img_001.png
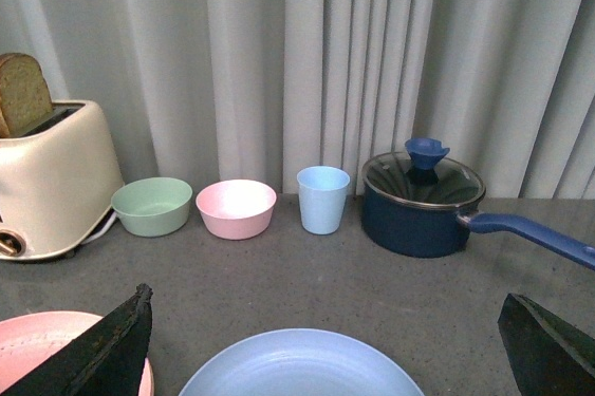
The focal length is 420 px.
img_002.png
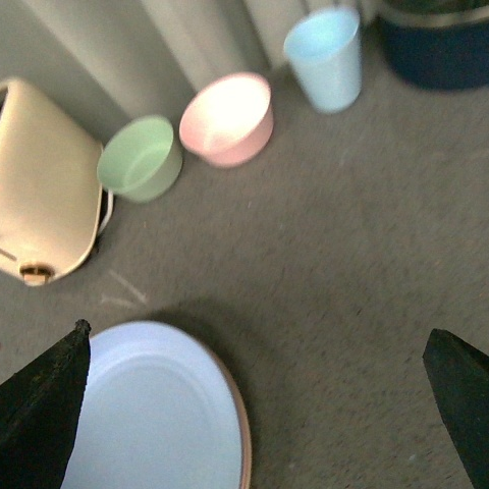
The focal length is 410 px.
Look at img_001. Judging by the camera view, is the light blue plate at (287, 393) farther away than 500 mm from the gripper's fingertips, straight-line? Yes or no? No.
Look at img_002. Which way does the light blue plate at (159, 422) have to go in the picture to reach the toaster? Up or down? up
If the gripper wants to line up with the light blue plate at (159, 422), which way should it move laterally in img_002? left
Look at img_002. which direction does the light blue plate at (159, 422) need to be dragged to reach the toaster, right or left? left
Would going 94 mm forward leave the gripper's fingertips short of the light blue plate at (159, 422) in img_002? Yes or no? Yes.
